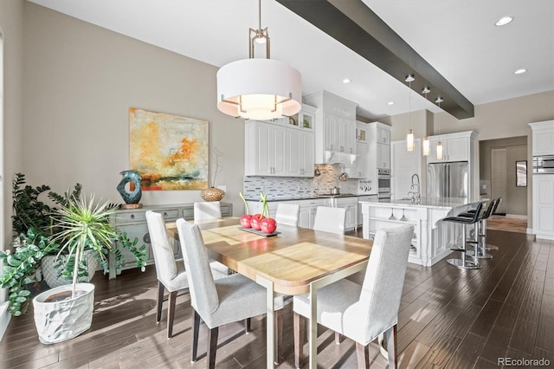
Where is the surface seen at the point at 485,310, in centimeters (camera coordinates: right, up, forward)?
(186, -113, 237)

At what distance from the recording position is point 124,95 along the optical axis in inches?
137

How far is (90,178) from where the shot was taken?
3.24 meters

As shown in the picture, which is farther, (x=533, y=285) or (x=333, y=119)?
(x=333, y=119)

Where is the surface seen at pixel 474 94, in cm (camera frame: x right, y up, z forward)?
(422, 191, 564)

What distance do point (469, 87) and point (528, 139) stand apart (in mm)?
2017

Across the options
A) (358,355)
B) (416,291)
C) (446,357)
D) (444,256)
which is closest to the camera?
(358,355)

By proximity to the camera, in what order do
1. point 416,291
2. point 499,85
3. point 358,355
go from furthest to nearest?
point 499,85 → point 416,291 → point 358,355

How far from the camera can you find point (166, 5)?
9.36 feet

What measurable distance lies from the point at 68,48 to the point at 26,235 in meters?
2.17

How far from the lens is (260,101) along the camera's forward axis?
212cm

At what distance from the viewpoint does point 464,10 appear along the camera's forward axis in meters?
2.88

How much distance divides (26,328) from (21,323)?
124 millimetres

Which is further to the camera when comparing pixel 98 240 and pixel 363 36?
pixel 363 36

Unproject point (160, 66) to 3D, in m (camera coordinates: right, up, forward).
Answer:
(-1.66, 1.69, 3.78)

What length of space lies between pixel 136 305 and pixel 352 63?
14.1 feet

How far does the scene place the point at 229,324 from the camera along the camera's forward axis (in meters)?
2.17

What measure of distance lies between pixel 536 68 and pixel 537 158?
6.21 ft

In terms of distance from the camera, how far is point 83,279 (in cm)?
242

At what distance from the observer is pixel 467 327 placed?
2092 mm

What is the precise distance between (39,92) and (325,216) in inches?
134

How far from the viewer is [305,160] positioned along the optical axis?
5.55m
